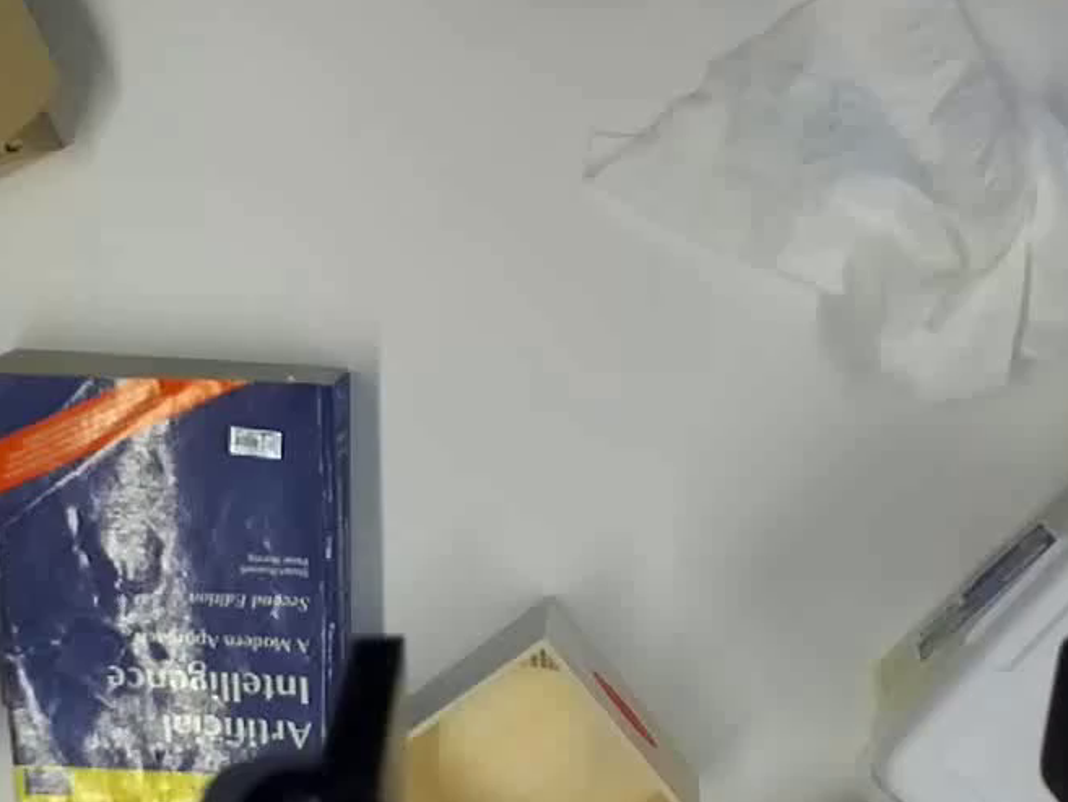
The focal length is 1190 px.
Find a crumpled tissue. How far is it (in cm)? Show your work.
Location: (881, 166)
Edge pixels: (742, 43), (1008, 386)
Span in the image = √((1008 − 742)² + (386 − 43)²) = 434 px
Physical span ≈ 21.2 cm
Depth = focal length × physical span / span in the image = 1190 × 21.2 / 434 = 58.1 cm
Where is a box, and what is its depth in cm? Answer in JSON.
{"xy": [535, 762], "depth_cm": 68.6}
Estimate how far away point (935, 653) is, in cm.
54.2
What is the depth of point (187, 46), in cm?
58.8
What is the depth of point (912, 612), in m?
0.637
